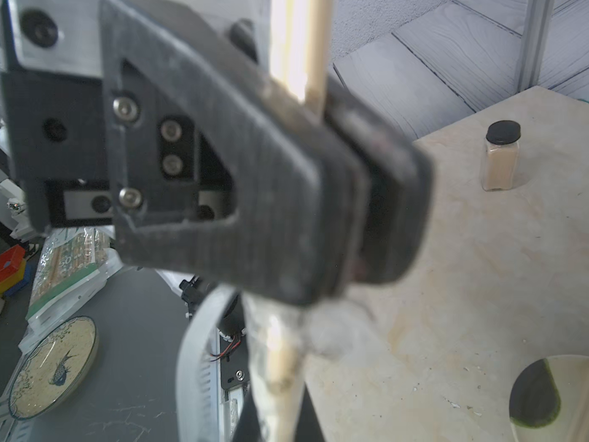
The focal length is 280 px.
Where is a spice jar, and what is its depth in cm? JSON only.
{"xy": [502, 149], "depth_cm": 43.3}
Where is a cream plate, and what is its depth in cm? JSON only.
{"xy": [55, 367], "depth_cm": 54.8}
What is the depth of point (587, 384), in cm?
29.0
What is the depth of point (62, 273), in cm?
60.9
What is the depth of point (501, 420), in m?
0.300
